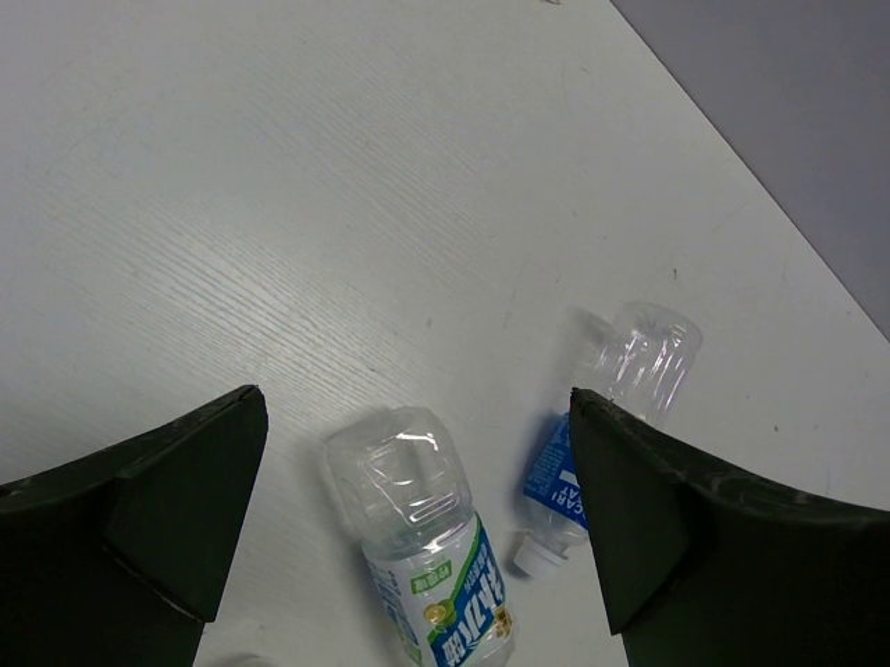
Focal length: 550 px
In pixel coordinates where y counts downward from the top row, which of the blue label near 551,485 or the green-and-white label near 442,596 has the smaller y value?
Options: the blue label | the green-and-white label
the blue label
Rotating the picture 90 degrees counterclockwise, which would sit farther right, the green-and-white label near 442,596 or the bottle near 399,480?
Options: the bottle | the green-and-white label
the green-and-white label
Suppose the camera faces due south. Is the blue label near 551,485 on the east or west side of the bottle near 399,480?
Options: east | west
west
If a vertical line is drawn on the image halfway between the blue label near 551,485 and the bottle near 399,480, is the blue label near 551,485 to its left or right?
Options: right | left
right
